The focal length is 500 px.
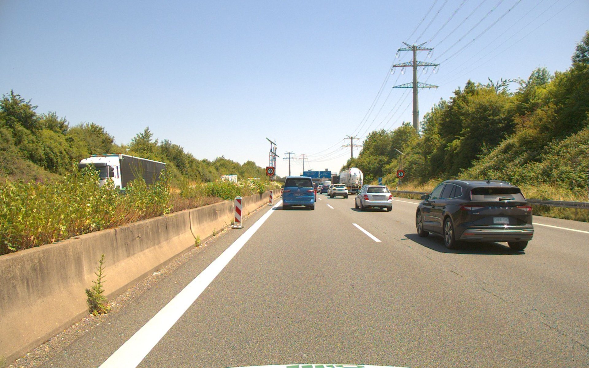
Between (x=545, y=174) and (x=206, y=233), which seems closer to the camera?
(x=206, y=233)

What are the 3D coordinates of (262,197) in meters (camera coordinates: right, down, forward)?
(-2.62, 1.08, 35.27)

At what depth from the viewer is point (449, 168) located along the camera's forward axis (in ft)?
206

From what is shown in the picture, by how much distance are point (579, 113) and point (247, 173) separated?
2805 centimetres

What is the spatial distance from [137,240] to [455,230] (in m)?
7.21

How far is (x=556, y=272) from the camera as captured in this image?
8733mm

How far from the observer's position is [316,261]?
9.83 m

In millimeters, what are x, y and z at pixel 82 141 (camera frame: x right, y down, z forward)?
(-28971, -5061, 66035)

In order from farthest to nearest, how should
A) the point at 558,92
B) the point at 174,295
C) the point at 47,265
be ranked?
1. the point at 558,92
2. the point at 174,295
3. the point at 47,265

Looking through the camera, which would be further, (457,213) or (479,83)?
(479,83)

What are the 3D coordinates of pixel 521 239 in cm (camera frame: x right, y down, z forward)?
(487, 122, 1088)

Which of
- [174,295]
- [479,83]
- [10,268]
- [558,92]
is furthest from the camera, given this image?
[479,83]

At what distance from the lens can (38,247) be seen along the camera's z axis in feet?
17.7

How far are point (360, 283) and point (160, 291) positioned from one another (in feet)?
9.75

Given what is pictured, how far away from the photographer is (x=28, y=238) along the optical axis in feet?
16.5

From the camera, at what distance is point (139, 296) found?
6.61 metres

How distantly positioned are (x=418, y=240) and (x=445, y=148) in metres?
52.7

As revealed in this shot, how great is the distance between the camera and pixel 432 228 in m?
13.4

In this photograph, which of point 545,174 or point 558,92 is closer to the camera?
point 545,174

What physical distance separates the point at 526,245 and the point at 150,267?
8.35 meters

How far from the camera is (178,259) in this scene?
9.75m

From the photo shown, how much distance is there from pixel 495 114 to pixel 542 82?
722 cm

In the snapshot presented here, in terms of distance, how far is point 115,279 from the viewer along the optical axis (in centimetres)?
663
